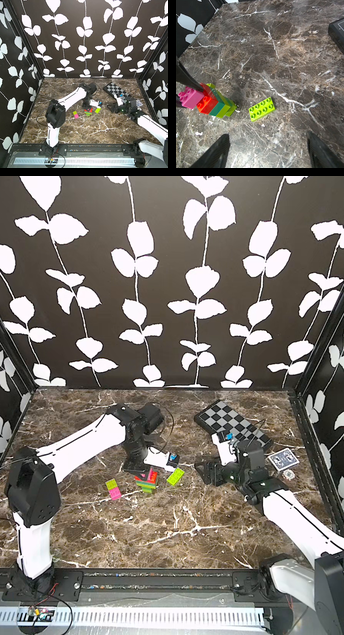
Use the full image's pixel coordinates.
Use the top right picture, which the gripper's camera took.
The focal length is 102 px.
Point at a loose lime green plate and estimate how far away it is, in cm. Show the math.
Position in the image: (261, 109)
Opposite edges: (249, 116), (273, 103)
Apparent size = √((273 - 249)² + (116 - 103)²) = 27 px
Actual size ≈ 6.4 cm
Distance = focal length · actual size / apparent size = 102 · 6.4 / 27 = 24.2 cm
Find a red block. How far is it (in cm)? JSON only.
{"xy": [211, 102], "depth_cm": 20.2}
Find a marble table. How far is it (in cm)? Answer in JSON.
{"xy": [280, 49], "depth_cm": 31.8}
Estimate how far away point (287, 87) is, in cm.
25.5
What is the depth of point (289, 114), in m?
0.226
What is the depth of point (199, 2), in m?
0.611
